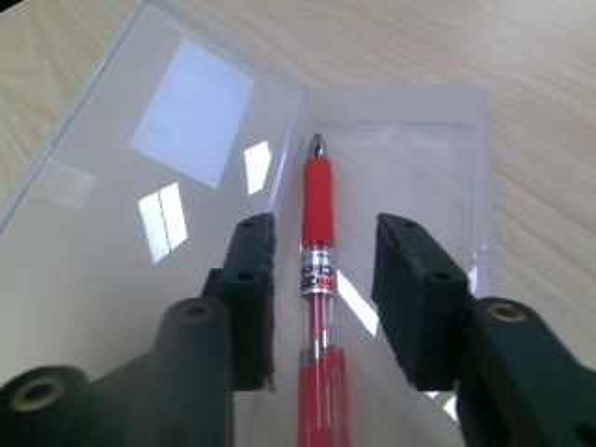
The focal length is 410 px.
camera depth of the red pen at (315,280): 0.14 metres
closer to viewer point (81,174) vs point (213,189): point (81,174)
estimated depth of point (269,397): 0.13 metres
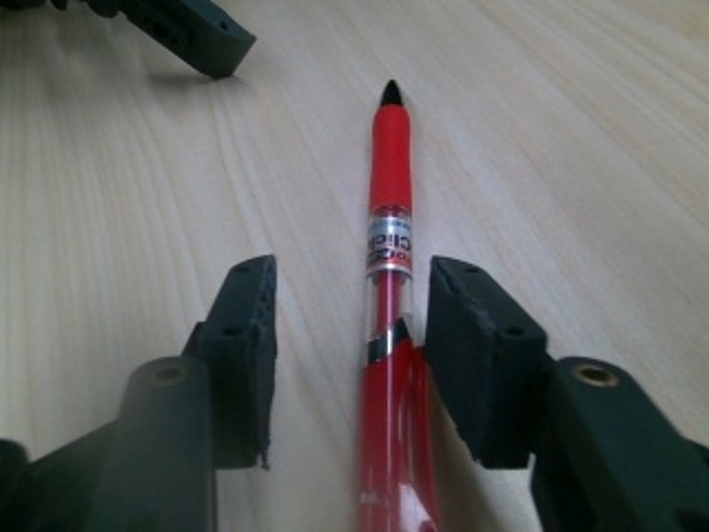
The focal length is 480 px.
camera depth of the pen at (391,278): 0.12 metres
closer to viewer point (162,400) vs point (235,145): point (162,400)
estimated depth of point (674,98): 0.16 metres
